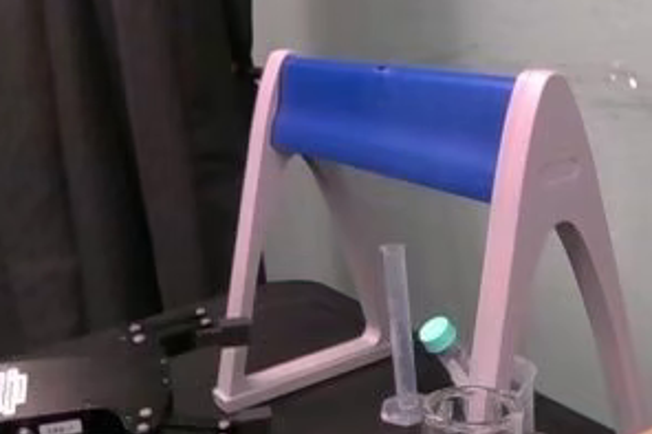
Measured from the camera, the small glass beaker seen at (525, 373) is 568 mm away.
